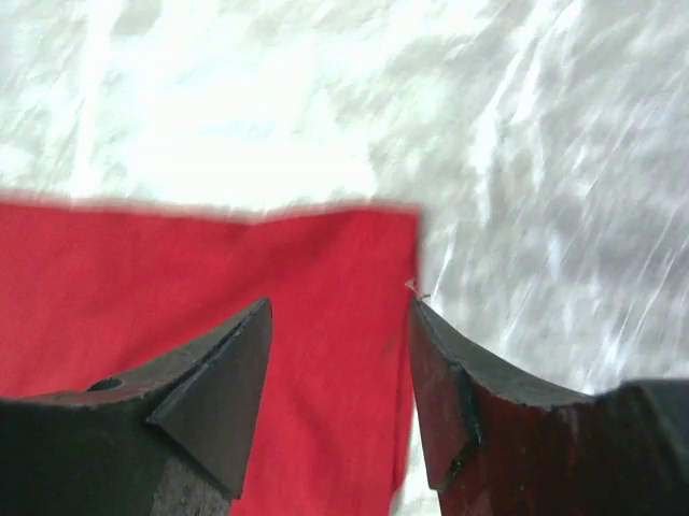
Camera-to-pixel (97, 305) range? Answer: About 24.6cm
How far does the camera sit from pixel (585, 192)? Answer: About 18.6cm
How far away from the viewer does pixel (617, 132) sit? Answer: About 17.8cm
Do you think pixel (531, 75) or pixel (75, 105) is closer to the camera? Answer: Pixel (531, 75)
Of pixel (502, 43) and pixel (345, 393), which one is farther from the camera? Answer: Pixel (345, 393)
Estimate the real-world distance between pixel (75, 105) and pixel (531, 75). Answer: About 23.5cm
